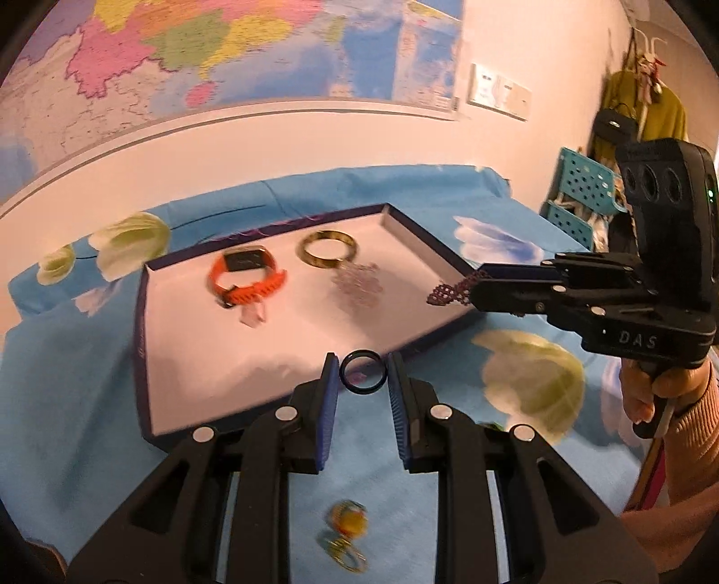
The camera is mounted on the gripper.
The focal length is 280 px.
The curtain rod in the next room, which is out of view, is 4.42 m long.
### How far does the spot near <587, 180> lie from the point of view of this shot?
Roughly 65.2 cm.

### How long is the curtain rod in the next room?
The curtain rod in the next room is 4.42 m long.

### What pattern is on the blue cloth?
The blue cloth has a pattern of large flowers.

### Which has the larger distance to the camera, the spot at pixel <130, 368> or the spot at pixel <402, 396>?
The spot at pixel <130, 368> is more distant.

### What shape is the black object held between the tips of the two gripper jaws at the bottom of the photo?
It is a round ring with an open middle.

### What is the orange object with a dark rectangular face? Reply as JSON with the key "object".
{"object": "wristwatch"}

